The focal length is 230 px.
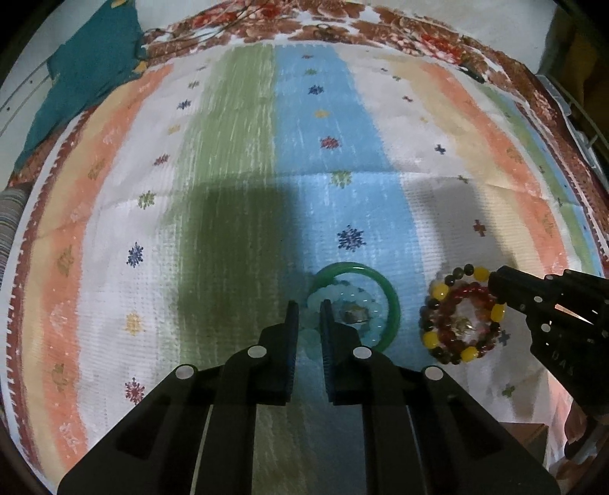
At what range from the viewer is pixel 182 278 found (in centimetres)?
16.2

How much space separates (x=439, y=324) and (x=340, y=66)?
40.5cm

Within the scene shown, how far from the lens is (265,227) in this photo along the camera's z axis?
0.185 meters

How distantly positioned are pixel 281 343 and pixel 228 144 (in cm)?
21.3

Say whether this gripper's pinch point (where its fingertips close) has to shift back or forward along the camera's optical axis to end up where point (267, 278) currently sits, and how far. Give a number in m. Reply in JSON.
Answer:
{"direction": "forward", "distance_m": 0.039}

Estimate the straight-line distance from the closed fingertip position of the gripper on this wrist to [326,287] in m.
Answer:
0.041

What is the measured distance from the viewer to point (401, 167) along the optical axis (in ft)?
0.714

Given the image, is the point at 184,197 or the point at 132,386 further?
the point at 184,197

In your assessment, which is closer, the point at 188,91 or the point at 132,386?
the point at 132,386

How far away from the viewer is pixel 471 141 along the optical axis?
0.831 ft

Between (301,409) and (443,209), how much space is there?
211 mm

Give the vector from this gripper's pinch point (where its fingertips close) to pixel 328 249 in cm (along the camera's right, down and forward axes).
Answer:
(1.6, -3.6, 5.1)

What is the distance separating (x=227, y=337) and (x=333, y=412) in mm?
92

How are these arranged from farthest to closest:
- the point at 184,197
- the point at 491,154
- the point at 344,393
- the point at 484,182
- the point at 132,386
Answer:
the point at 491,154 > the point at 484,182 > the point at 184,197 > the point at 132,386 > the point at 344,393

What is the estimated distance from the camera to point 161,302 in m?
0.153

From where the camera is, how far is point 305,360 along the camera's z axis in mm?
148

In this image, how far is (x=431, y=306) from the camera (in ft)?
0.548

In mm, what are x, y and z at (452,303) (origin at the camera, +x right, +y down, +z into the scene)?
(120, 44, 166)

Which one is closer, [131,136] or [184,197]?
[184,197]

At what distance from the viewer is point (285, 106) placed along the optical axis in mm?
251

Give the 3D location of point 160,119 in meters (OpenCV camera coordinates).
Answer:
(-0.204, -0.182, 0.238)

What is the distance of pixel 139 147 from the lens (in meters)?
0.217

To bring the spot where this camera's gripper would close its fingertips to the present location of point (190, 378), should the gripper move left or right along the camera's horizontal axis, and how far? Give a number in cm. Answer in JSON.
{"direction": "left", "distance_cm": 3.8}

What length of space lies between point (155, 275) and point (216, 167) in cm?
11.6

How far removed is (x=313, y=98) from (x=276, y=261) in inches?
8.89

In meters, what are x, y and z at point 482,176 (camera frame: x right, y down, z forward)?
(0.220, -0.094, 0.225)

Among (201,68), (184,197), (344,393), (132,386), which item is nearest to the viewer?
(344,393)
